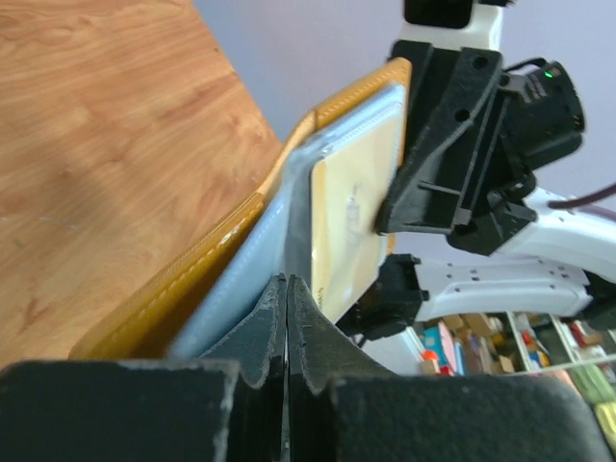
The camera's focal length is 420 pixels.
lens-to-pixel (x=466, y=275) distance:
0.486 meters
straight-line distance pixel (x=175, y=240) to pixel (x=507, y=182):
0.287 meters
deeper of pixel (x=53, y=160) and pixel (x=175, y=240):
pixel (x=175, y=240)
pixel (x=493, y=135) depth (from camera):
0.245 meters
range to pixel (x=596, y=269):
0.437 meters
